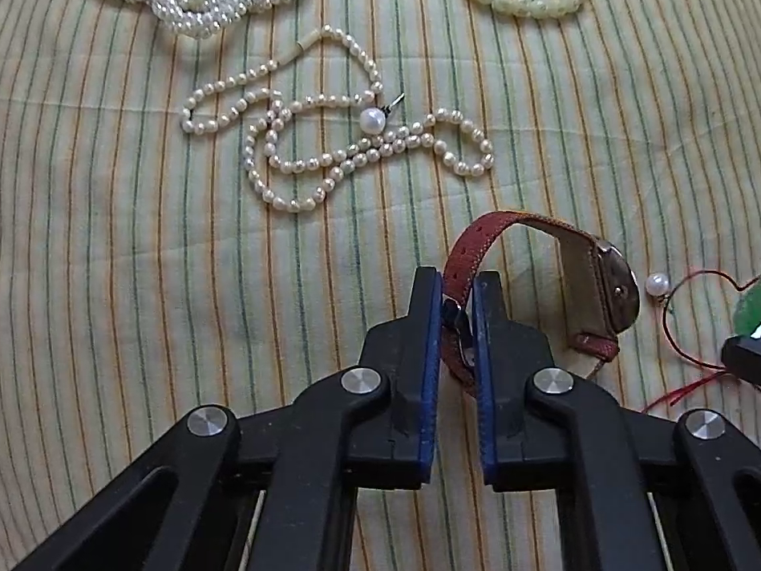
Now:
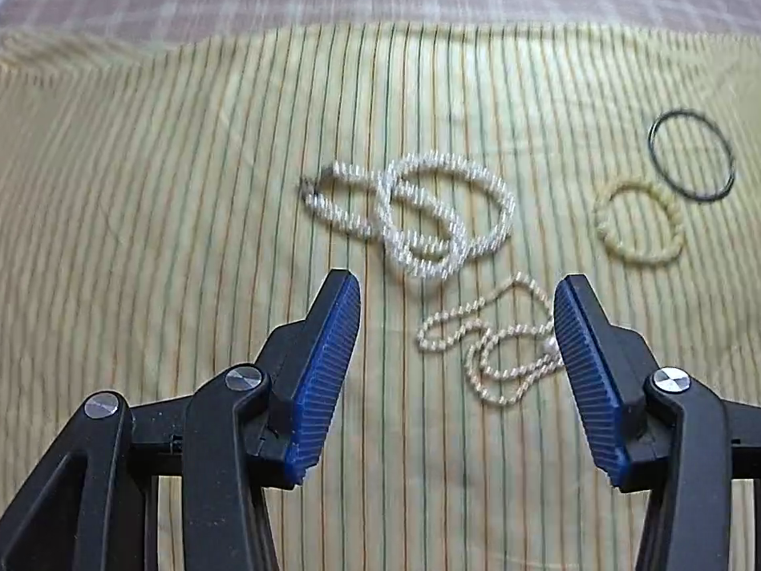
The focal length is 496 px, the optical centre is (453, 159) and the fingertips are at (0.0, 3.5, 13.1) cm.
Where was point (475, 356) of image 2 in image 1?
[257, 139]
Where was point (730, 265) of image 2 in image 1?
[659, 36]
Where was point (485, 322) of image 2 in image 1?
[275, 92]
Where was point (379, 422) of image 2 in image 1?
[130, 243]
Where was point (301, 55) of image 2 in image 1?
out of view
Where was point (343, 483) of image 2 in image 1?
[91, 331]
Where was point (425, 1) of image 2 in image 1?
out of view
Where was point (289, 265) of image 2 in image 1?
[52, 50]
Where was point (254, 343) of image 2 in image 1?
[6, 148]
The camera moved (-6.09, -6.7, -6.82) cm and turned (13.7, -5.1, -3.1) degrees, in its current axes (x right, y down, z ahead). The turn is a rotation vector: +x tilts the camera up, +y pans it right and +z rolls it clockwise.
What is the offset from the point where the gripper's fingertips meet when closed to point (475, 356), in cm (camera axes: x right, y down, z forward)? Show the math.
Same point in image 1: (257, 139)
Lens distortion: small
Without the rotation = (257, 139) rotated by (-13.7, 5.1, 3.1) degrees = (302, 248)
Shift in x = 302 - 475 = -173 px
Pixels from centre = 302 - 453 = -151 px
Depth = (focal length · move right - pixels from centre · move ahead) / shift = (496 · (-6.09) - (-151) · (-6.82)) / (-173) = (-3020.64 - 1029.82) / (-173) = -4050.46 / (-173) = 23.4 cm
Right of the camera ≈ 1.1 cm
Down from the camera ≈ 9.9 cm
From the fingertips = (right, down, depth) - fingertips = (1.1, 9.9, 23.4) - (0.0, 3.5, 13.1) = (1.1, 6.4, 10.3) cm
Between the fingers? no
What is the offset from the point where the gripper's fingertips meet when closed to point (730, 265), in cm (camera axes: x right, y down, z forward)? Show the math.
Same point in image 1: (659, 36)
Lens distortion: too large to triangulate
Depth by eye ≈ 26.8 cm
Right of the camera ≈ 17.2 cm
Down from the camera ≈ 6.6 cm
From the fingertips = (right, down, depth) - fingertips = (17.2, 6.6, 26.8) - (0.0, 3.5, 13.1) = (17.2, 3.1, 13.7) cm
Between the fingers? no
